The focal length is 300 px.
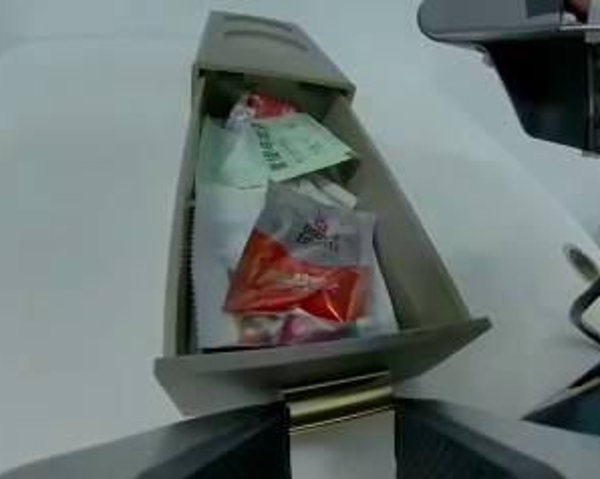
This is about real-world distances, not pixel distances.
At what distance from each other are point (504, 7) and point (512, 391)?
20.6 centimetres

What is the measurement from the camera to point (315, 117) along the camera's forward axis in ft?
0.779

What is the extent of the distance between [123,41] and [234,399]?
0.538 meters

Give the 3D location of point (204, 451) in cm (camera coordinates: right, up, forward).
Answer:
(-2.6, -5.4, 6.8)

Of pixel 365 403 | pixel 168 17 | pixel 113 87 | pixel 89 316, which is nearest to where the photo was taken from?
pixel 365 403

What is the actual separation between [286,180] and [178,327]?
99 millimetres

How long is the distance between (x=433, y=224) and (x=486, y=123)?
0.679m

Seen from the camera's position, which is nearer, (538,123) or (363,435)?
(363,435)

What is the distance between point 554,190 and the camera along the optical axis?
0.991 metres

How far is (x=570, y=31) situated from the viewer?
86 millimetres

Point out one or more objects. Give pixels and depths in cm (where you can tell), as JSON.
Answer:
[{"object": "red packet", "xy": [296, 274]}, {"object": "green packet", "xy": [280, 151], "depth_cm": 18.7}]

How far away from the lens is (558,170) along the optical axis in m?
0.896

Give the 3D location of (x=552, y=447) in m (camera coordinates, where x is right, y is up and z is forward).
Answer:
(0.062, -0.052, 0.051)

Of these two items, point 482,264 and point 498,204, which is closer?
point 482,264

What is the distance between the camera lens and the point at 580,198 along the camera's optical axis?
1.068 meters

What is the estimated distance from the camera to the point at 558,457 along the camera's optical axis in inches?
1.80

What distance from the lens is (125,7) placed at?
397 millimetres

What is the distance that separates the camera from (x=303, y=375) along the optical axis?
0.334 ft
